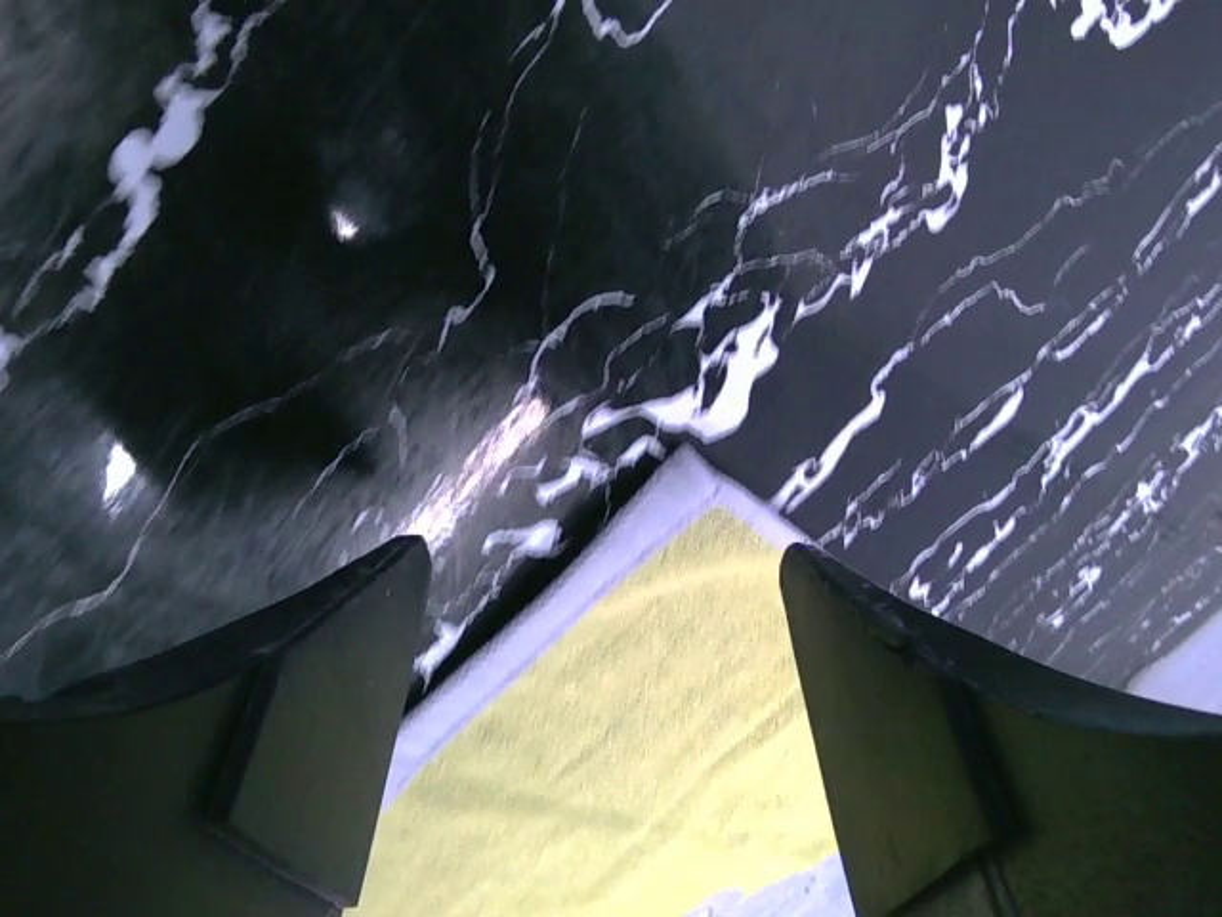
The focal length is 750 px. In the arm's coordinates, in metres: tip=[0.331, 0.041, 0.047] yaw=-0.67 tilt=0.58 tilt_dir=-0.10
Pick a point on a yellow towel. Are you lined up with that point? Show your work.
Yellow towel: pixel (638, 778)
Where the gripper would land: (530, 473)
Gap right in the image ≈ 0.035 m
Gap up in the image ≈ -0.143 m
Image right, in the arm's axes = (cos(yaw), sin(yaw)) = (cos(-0.67), sin(-0.67)) = (0.784, -0.621)
Image up, in the arm's axes = (-sin(yaw), cos(yaw)) = (0.621, 0.784)
Move = gap right * image right + gap up * image up = 0.035 * (0.784, -0.621) + (-0.143) * (0.621, 0.784) = (-0.061, -0.134) m
Target = tip + move = (0.331, 0.041) + (-0.061, -0.134) = (0.270, -0.093) m
Length of the move = sqrt((-0.061)^2 + (-0.134)^2) = 0.147 m
Lined up (within 0.02 m)? 0.147 >= 0.02, so no
